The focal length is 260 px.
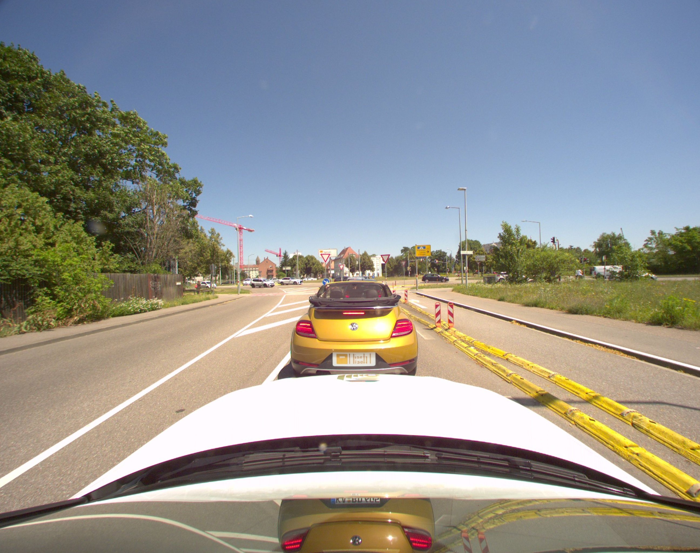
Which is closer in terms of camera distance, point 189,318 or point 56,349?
point 56,349

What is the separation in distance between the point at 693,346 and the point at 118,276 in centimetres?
1981

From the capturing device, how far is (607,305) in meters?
8.30

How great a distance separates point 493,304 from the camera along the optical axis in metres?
11.7

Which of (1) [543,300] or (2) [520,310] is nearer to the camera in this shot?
(2) [520,310]

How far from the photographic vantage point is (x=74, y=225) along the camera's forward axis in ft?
40.6

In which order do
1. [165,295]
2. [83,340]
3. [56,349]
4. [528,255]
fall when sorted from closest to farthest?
[56,349], [83,340], [165,295], [528,255]

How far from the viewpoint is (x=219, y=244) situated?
37.4m

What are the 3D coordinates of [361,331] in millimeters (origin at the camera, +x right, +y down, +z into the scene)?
(79, 712, 3334)

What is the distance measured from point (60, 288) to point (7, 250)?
2470 mm

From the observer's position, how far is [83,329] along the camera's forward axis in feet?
29.4

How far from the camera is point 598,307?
27.2 feet

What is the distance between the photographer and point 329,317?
3.58 meters

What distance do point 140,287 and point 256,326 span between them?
34.7 feet

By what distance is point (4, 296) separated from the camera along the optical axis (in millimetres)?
8453

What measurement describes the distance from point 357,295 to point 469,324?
196 inches

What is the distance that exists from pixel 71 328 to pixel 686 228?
7179 centimetres

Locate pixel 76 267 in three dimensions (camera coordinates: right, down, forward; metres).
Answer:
(-11.13, -0.29, 10.45)

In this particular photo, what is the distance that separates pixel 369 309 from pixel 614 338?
18.8 feet

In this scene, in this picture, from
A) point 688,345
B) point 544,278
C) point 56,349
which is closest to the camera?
point 688,345

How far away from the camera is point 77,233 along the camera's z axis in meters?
12.4

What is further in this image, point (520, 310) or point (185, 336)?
point (520, 310)

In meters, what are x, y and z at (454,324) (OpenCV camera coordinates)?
(2.96, 1.47, 7.81)
